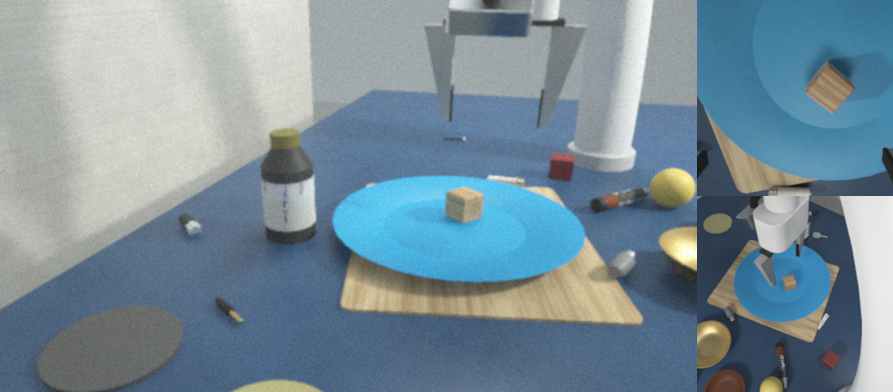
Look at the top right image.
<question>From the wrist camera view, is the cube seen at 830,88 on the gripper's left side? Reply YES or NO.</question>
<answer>NO</answer>
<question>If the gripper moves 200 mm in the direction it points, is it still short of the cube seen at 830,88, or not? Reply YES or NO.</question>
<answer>NO</answer>
